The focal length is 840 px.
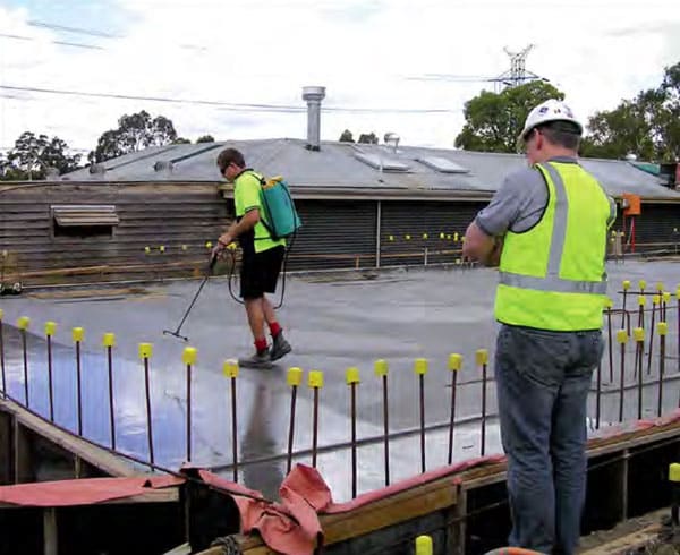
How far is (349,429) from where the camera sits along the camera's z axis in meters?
4.76

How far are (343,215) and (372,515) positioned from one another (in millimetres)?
14688

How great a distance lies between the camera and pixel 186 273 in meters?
15.5

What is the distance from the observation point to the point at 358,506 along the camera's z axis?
3387 mm

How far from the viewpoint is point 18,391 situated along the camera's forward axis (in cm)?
555

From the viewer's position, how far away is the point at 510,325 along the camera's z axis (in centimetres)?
309

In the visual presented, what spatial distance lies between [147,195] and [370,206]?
514cm

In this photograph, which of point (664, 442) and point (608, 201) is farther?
point (664, 442)

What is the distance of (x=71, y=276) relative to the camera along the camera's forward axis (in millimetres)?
13977

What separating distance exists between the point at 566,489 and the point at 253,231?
129 inches

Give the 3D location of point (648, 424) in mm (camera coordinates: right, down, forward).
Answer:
(1709, 812, 4633)

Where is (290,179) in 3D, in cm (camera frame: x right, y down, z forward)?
(-102, -203, 1736)

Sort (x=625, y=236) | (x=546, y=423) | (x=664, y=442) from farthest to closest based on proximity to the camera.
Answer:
1. (x=625, y=236)
2. (x=664, y=442)
3. (x=546, y=423)

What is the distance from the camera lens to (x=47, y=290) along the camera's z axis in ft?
35.3

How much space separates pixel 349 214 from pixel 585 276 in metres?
15.0

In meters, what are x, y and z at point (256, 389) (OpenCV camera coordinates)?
(-0.56, 0.74, 5.58)

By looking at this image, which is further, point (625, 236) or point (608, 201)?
point (625, 236)

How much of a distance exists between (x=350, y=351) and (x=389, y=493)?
11.9ft

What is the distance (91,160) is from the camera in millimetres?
44906

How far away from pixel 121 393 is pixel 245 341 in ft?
6.70

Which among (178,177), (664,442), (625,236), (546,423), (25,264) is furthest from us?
(625,236)

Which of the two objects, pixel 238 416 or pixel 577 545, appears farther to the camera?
pixel 238 416

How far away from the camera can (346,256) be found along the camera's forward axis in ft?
57.0
